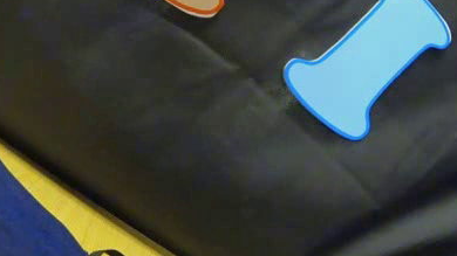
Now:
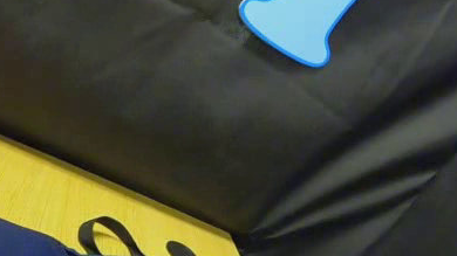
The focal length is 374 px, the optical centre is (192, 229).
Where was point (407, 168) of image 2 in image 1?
[432, 251]
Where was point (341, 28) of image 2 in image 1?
[383, 100]
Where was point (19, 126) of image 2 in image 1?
[53, 157]
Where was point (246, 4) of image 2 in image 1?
[292, 66]
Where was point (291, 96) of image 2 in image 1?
[324, 167]
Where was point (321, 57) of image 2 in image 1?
[359, 130]
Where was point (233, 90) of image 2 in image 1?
[267, 153]
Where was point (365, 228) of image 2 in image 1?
out of view
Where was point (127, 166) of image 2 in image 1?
[150, 214]
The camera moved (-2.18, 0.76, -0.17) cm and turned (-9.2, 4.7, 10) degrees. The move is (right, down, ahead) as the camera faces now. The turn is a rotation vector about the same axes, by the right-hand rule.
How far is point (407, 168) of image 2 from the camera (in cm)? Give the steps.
Match in image 1: (432, 251)
Lens distortion: too large to triangulate
Depth: about 63.0 cm
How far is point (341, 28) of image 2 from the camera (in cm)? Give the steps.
Match in image 1: (383, 100)
Lens distortion: too large to triangulate
Depth: about 43.1 cm
